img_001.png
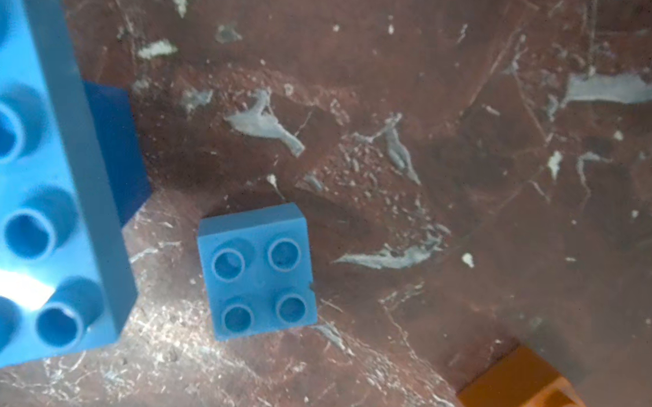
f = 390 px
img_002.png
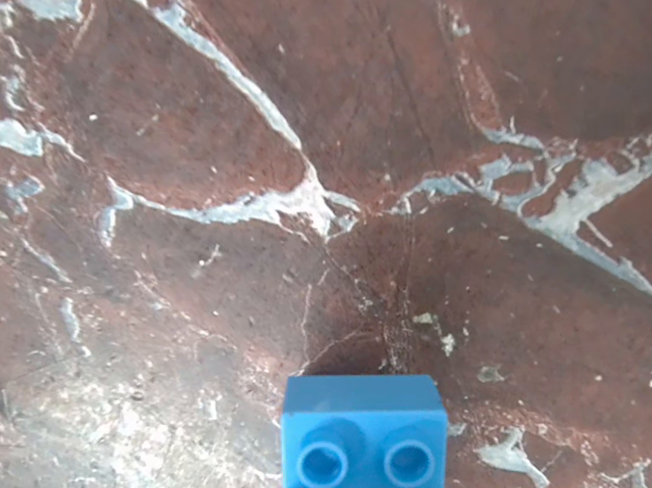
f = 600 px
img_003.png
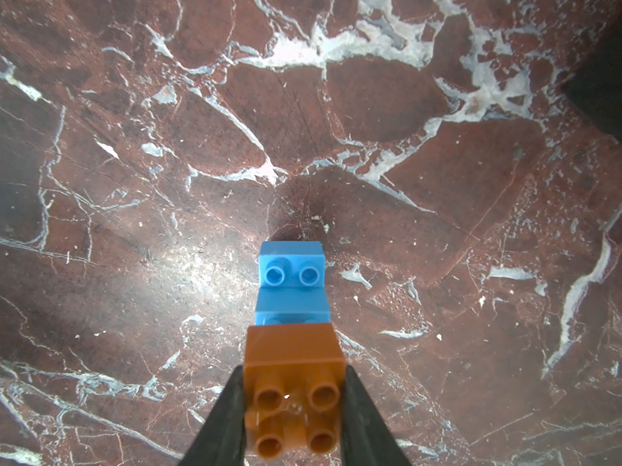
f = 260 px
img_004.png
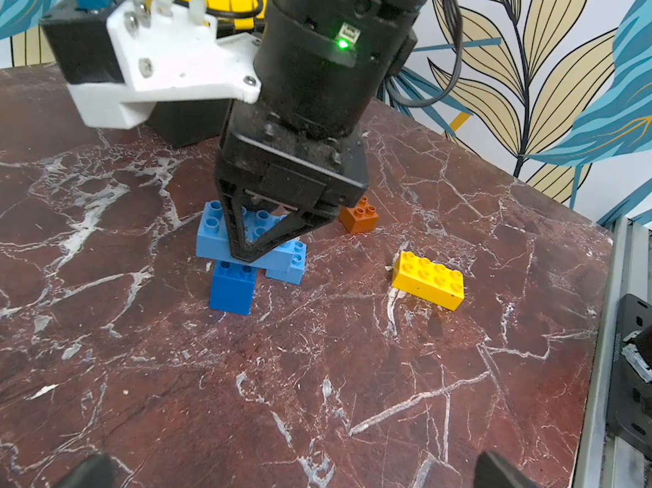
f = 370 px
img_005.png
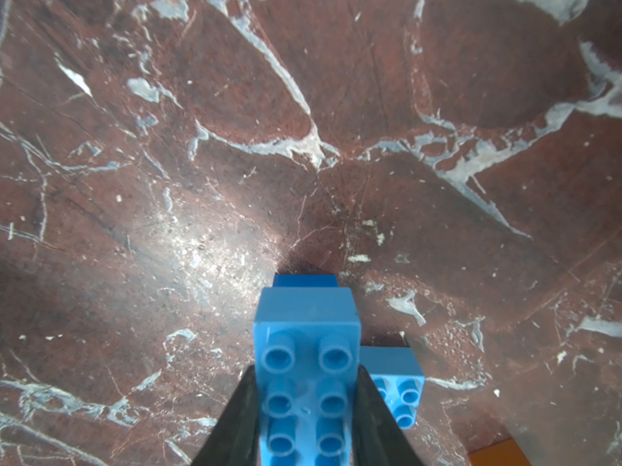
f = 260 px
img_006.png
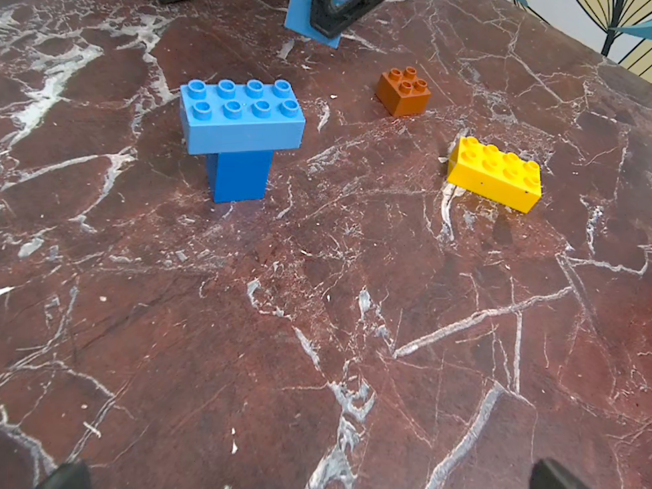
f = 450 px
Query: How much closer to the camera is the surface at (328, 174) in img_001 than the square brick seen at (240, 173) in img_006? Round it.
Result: 5 in
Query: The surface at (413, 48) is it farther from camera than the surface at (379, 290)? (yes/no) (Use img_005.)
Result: no
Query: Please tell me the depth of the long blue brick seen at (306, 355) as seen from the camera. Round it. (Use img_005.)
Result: 3 in
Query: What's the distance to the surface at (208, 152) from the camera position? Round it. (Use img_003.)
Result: 6 in
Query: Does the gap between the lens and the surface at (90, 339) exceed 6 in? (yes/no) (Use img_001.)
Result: no
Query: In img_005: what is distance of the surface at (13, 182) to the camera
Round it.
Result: 5 in
